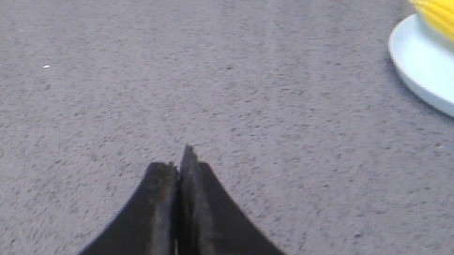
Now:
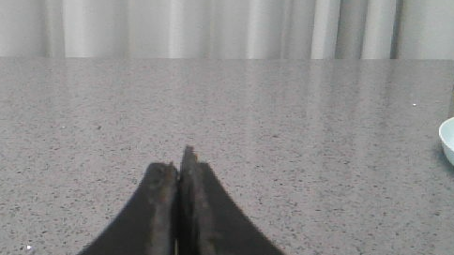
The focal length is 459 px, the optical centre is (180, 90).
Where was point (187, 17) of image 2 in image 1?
out of view
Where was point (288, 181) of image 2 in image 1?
[245, 129]
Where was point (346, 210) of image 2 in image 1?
[303, 158]
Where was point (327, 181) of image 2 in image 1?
[284, 122]
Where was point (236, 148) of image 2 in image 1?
[192, 92]
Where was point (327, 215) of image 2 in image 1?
[285, 168]
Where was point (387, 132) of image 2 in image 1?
[340, 41]
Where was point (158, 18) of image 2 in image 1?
out of view
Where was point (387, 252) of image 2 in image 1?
[342, 206]
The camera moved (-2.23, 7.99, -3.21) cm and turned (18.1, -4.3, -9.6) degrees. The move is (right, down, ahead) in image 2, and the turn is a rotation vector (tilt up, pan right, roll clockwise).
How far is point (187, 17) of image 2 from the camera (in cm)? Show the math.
Match in image 1: out of view, so can't triangulate
Depth by eye ≈ 75.6 cm
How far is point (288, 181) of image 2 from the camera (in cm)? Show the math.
Match in image 1: (245, 129)
Lens distortion: small
With the camera's turn undone = (245, 129) rotated by (-18.1, 4.3, 9.6) degrees = (267, 300)
Disparity in y = 300 - 181 = 119 px
Pixels from centre = 300 - 90 = 210 px
Depth = (focal length × move down - pixels from centre × move ahead) / disparity = (459 × 7.99 - 210 × (-3.21)) / 119 = (3667.41 - (-674.1)) / 119 = 4341.51 / 119 = 36.5 cm
